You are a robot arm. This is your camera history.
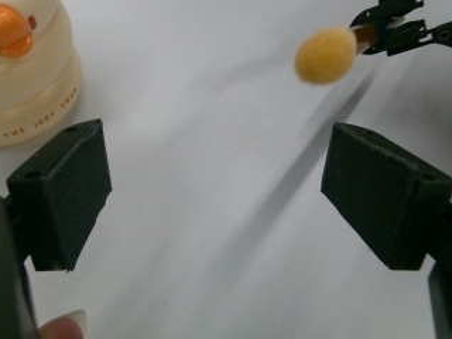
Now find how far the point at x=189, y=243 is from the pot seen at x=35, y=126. 11.8 cm
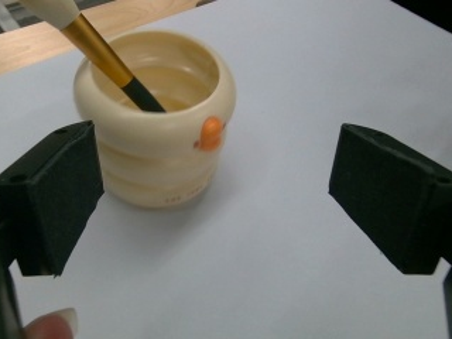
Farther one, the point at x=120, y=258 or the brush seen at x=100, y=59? The point at x=120, y=258
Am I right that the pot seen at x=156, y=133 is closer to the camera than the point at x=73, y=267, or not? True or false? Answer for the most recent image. True
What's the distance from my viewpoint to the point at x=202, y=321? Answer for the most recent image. 20.0 cm
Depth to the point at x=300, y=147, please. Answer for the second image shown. 30.5 cm
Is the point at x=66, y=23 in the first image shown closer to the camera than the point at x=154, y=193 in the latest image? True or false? True
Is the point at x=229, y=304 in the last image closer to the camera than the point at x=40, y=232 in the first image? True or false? False
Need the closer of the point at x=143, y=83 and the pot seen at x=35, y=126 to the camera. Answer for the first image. The pot seen at x=35, y=126
